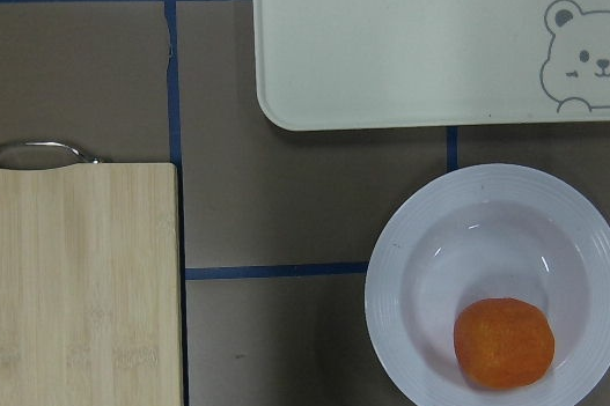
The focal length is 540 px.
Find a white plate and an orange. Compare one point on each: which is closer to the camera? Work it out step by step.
White plate: at (490, 230), depth: about 46.7 cm
Orange: at (502, 337), depth: about 41.0 cm
Comparison: 41.0 < 46.7
Closer to the camera: orange
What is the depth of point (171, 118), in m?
0.461
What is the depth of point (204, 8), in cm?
46.2
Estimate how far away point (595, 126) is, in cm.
48.1
